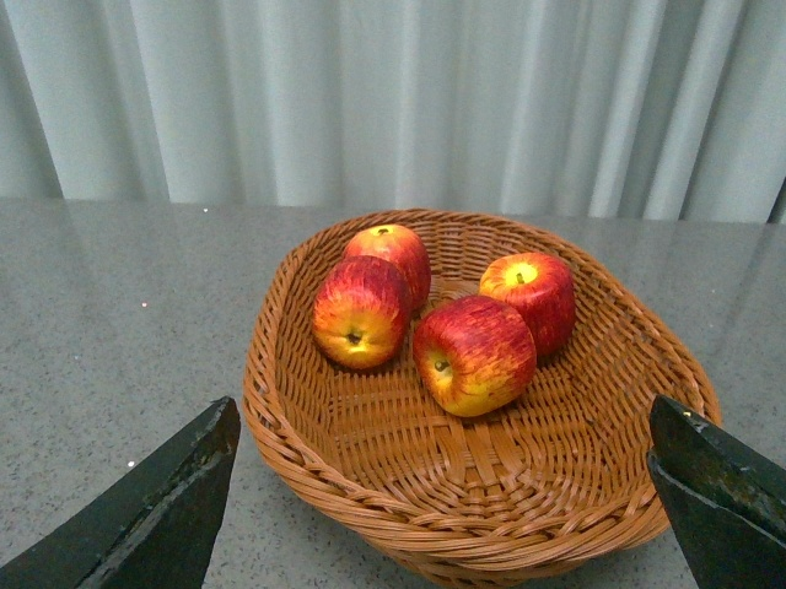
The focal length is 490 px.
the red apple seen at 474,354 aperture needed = 6.9 cm
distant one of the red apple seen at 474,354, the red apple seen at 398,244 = The red apple seen at 398,244
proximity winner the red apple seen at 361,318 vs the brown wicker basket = The brown wicker basket
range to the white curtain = 60.4 cm
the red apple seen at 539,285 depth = 31.2 cm
